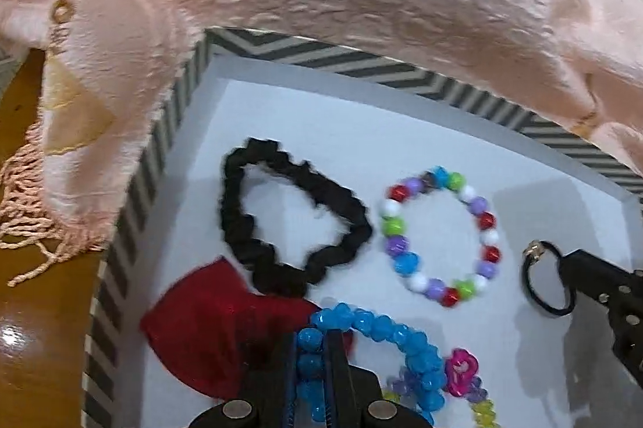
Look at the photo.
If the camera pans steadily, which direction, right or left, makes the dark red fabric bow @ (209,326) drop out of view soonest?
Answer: right
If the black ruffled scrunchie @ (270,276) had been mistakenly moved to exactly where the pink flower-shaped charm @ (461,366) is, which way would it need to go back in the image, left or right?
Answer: left
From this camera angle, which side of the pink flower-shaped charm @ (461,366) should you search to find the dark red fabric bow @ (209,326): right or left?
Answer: left
